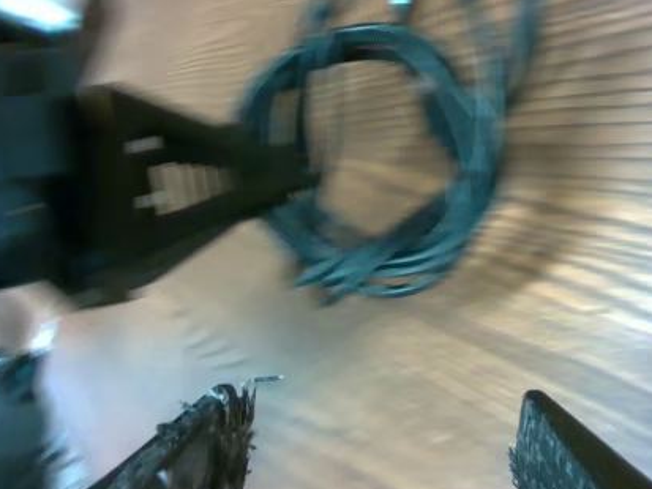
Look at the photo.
What's the camera's distance to pixel column 417, row 369?
=> approximately 10.8 inches
between pixel column 172, row 279 and pixel column 266, row 388 which is further from camera
=> pixel column 172, row 279
Given 20 inches, is pixel column 550, row 54 nearer the camera than that? (yes/no)
=> yes
Depth reading at pixel column 348, row 343?
=> approximately 12.6 inches
Which is nearest the camera out of pixel column 73, row 349 and pixel column 561, row 294?
=> pixel column 561, row 294
